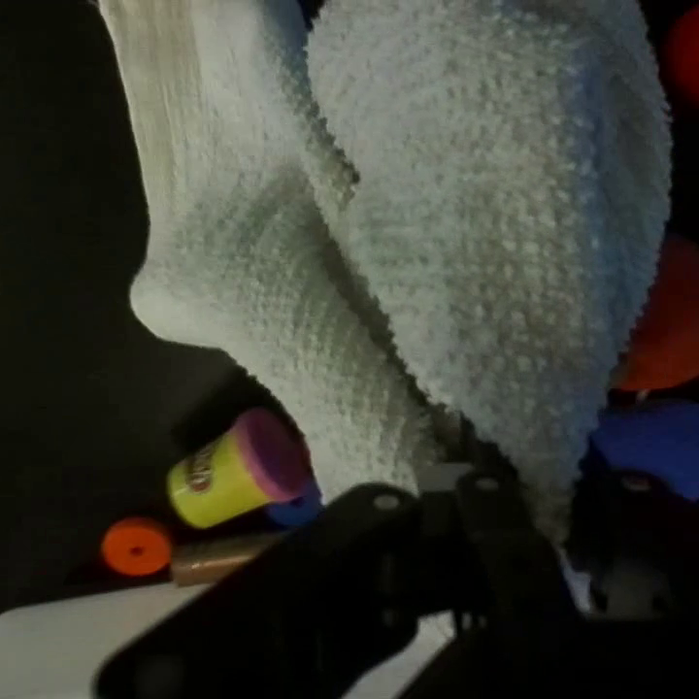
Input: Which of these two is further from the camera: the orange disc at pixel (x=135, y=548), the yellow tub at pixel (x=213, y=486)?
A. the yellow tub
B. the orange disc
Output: B
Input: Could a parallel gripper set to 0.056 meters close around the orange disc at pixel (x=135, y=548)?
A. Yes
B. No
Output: A
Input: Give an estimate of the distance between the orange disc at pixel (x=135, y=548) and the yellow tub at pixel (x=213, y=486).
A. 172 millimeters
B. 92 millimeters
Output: B
